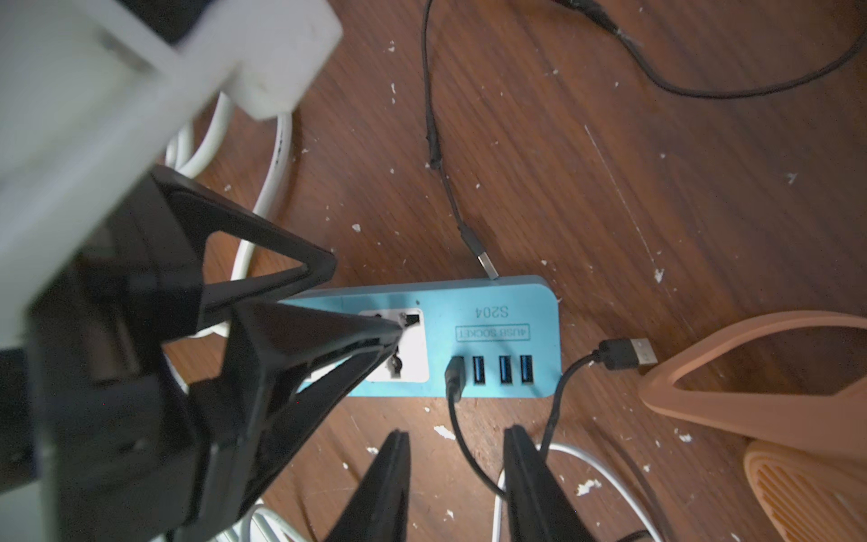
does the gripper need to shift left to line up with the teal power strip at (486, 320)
no

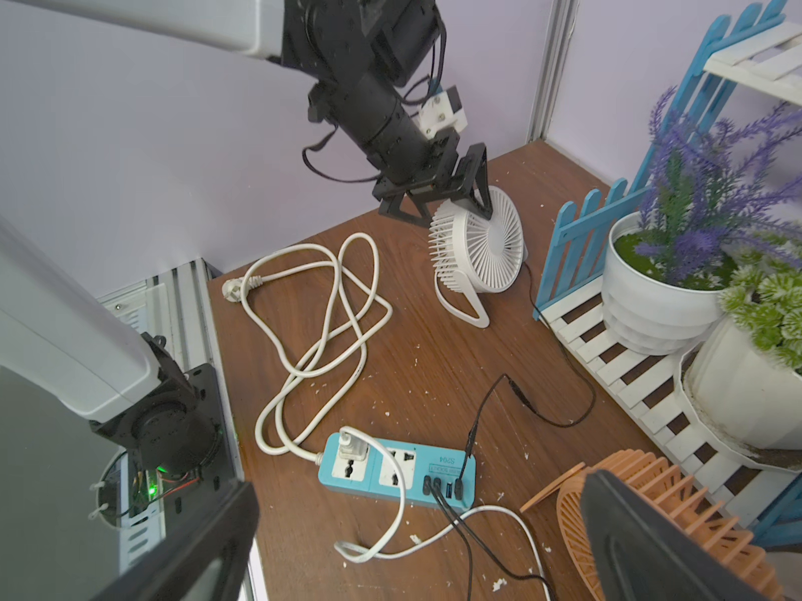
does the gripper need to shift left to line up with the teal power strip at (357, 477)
yes

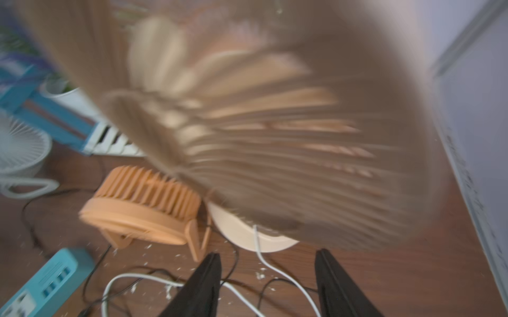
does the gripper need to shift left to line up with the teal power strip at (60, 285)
yes

